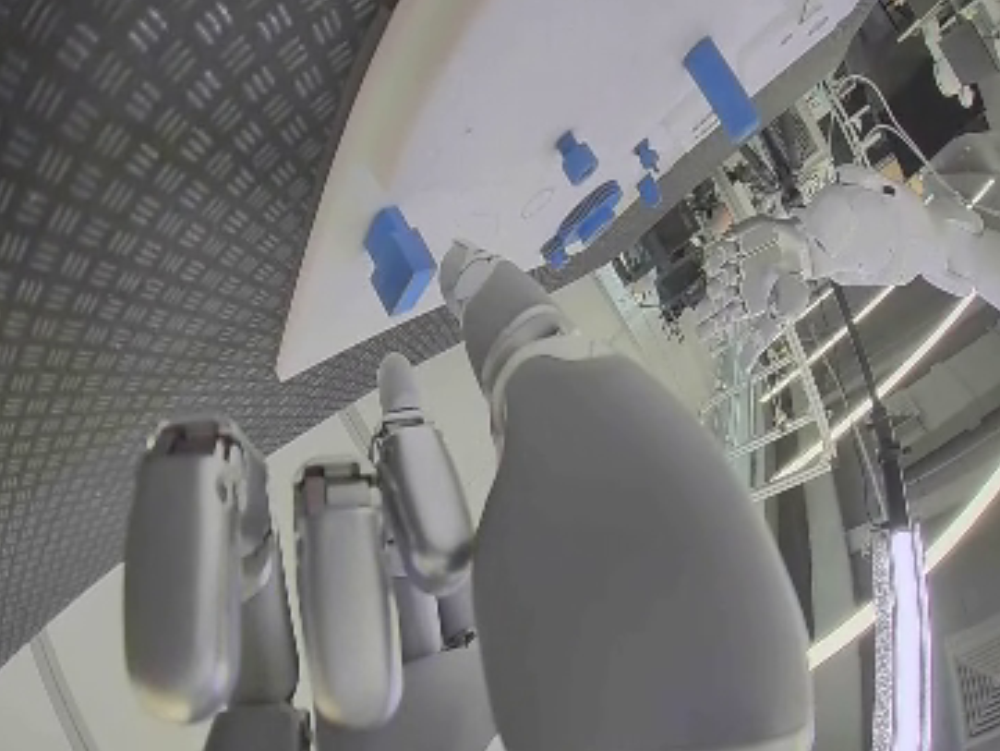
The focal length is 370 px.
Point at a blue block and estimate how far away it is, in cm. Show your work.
Pixel: (405, 264)
Endpoints: (372, 271), (424, 245)
Apparent span = √((424 − 372)² + (271 − 245)²) = 58 px
True span ≈ 2.0 cm
Distance from the camera = focal length × true span / apparent span = 370 × 2.0 / 58 = 12.8 cm
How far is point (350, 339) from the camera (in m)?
0.19
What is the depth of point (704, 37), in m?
0.11
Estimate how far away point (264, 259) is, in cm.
10.5
